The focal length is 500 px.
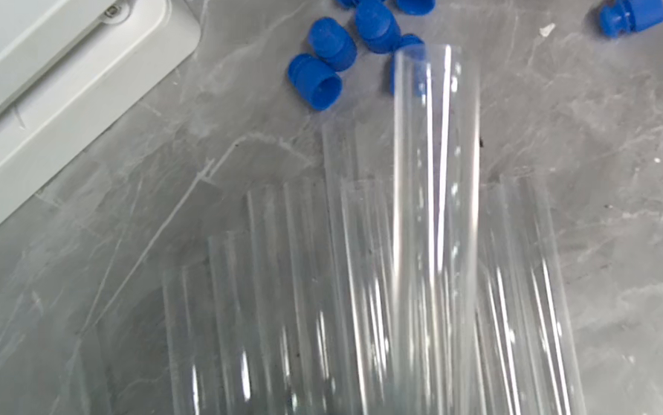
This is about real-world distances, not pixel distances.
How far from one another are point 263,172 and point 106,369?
0.096m

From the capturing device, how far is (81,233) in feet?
0.802

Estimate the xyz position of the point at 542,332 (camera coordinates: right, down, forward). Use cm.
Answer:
(7.3, 4.1, 16.3)

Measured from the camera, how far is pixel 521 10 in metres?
0.180

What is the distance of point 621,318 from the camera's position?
153mm

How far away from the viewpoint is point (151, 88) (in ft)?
0.792

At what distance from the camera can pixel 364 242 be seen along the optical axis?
0.193 m

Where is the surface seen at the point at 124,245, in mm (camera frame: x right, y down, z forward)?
(-82, 14, 235)

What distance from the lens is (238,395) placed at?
205mm

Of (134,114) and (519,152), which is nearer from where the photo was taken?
(519,152)

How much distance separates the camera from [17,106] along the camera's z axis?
9.07 inches

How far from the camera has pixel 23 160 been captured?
23.7 centimetres

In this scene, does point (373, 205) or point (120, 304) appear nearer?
point (373, 205)

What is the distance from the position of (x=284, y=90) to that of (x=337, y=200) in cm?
5.1

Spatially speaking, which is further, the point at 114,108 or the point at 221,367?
the point at 114,108

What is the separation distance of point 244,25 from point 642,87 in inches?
6.55

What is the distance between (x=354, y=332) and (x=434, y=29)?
0.115 m

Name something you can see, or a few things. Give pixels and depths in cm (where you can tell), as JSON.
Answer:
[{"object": "clear tube", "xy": [438, 232]}, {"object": "loose stoppers", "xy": [371, 13], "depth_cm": 18.6}]
